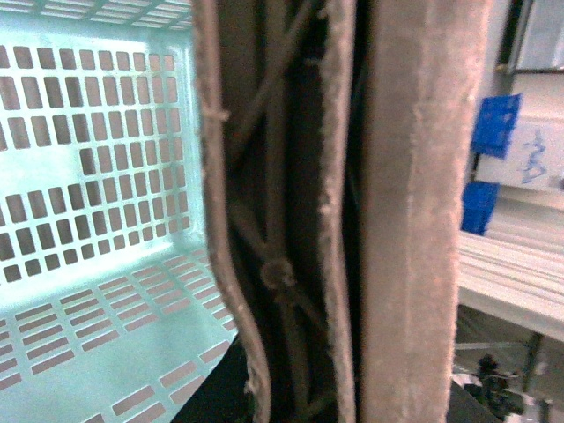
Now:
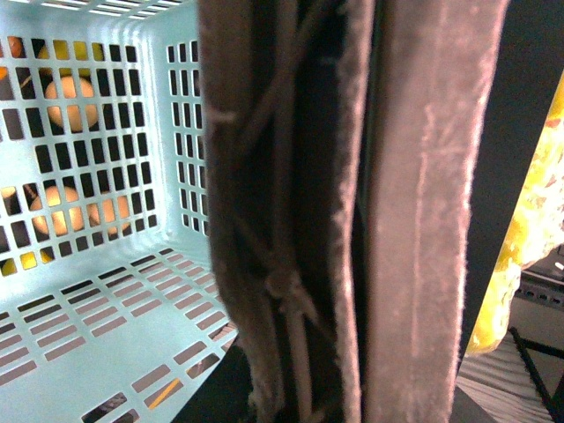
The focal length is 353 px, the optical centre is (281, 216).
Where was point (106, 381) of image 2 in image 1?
out of view
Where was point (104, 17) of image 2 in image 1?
out of view
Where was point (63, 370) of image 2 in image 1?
out of view
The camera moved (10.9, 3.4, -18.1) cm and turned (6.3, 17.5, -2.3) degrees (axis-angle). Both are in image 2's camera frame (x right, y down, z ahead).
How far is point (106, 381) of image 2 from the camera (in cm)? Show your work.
In image 1: out of view, so can't triangulate
Depth ≈ 22.2 cm
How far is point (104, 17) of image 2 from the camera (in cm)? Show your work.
In image 1: out of view, so can't triangulate
Depth ≈ 27.1 cm
